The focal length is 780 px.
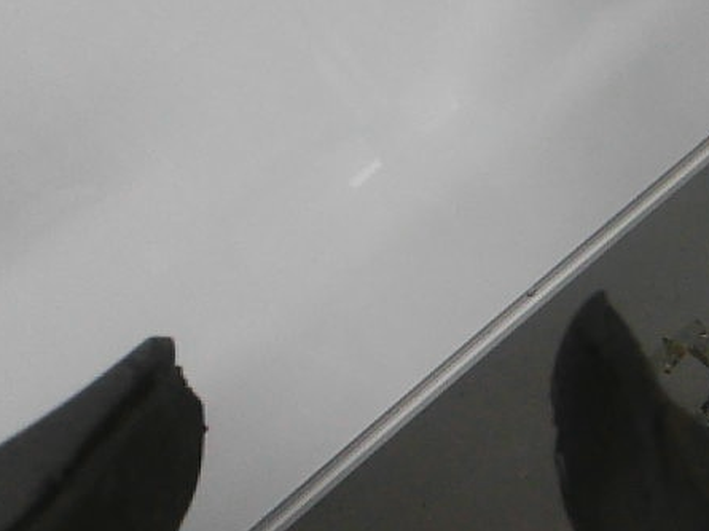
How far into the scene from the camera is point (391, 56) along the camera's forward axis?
0.344 meters

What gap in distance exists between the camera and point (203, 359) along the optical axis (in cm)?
36.7

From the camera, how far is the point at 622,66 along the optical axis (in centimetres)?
40.8

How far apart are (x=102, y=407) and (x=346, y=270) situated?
0.963 ft

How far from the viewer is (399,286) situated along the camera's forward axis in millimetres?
403

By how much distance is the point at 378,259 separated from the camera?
1.276 ft

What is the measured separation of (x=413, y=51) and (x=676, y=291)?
0.837 meters

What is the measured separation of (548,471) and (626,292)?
26.3cm

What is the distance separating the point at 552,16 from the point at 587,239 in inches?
5.48

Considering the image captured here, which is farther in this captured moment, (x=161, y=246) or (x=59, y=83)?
(x=161, y=246)

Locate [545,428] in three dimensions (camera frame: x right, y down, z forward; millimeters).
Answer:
(249, 210, 1032)

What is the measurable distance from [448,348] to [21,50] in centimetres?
26.1

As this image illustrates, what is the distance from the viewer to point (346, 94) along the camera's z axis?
1.122ft

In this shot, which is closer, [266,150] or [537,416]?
[266,150]

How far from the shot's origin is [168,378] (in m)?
0.103

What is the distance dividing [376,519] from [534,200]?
70.1cm

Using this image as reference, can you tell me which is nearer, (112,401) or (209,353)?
(112,401)

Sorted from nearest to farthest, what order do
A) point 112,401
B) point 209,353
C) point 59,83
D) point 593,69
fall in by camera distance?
point 112,401 → point 59,83 → point 209,353 → point 593,69

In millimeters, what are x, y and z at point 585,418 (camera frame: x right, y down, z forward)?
(30, 20, 103)

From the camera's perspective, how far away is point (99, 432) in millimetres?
85

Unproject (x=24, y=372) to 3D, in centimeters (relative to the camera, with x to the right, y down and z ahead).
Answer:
(-13.5, 4.3, 33.2)

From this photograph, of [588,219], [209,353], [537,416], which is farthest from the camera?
[537,416]

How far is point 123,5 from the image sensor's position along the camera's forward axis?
284 mm
